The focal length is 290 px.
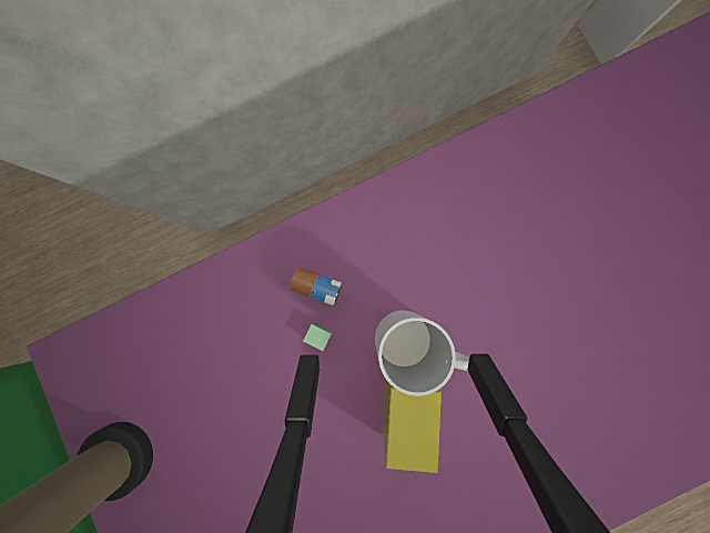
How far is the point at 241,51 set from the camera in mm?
532

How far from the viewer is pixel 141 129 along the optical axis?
588mm

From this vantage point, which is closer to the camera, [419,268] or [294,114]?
[419,268]

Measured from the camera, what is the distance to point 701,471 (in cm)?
37.3

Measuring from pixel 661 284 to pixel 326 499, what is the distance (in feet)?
1.721

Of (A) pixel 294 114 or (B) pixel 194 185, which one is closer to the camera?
(A) pixel 294 114

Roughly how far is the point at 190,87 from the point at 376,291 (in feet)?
1.714

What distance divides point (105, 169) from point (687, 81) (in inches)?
40.72

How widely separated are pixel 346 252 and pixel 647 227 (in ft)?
1.339

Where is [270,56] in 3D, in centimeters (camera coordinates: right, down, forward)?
(-16.4, -40.5, 56.7)

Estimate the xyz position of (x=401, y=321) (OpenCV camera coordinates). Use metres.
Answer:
(0.046, 0.055, 0.296)

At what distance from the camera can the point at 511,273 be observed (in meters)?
0.398

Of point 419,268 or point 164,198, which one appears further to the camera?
point 164,198

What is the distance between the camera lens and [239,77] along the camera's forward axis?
0.579 metres

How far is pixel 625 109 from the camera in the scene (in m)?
0.411

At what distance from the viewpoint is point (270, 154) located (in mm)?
878

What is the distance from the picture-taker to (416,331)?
15.44 inches
